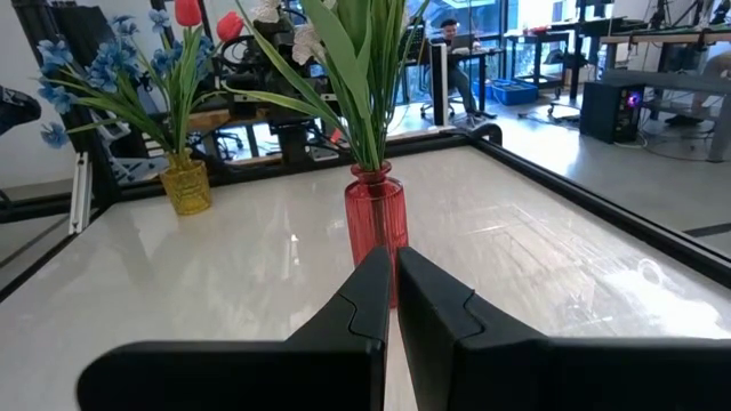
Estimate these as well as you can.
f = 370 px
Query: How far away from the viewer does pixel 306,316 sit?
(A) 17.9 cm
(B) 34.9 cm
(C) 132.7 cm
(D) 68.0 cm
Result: B
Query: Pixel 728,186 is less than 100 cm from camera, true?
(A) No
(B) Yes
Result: A
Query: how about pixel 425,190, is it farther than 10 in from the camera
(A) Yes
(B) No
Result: A
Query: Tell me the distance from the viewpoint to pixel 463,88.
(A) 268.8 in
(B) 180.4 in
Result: B
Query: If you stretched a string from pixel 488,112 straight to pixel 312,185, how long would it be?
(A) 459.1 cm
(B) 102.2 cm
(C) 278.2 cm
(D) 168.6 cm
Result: A
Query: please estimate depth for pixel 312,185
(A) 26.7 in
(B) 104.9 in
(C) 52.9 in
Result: A
